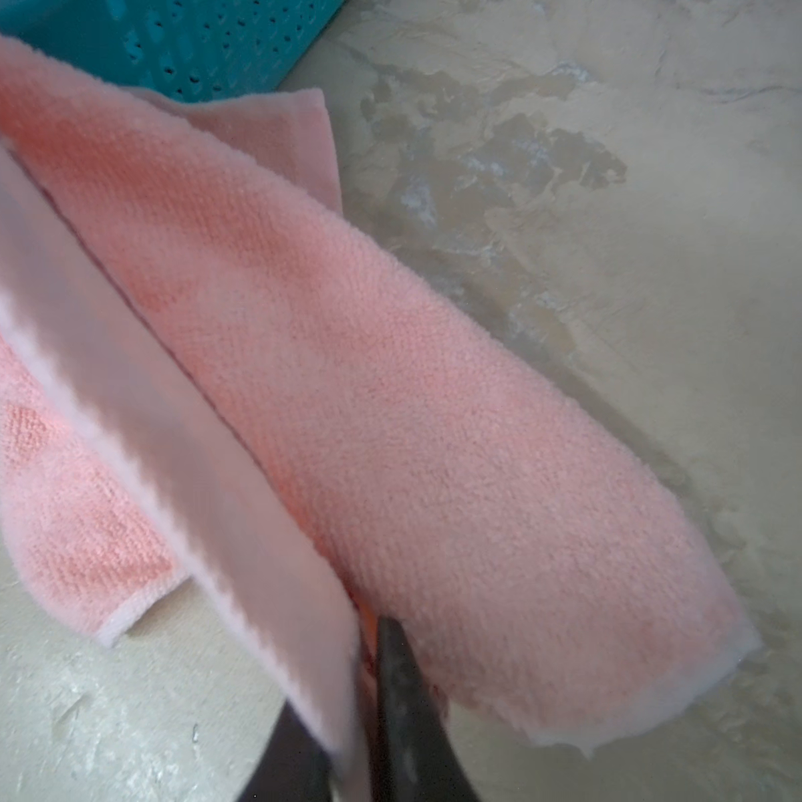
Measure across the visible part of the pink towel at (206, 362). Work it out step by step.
Real size ≈ 15.2 cm
Edges: (18, 566), (340, 218)
Size in pixels = √((340 − 18)² + (566 − 218)²) = 474 px
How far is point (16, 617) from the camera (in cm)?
16.2
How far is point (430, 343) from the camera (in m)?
0.13
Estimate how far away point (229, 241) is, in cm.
12.5
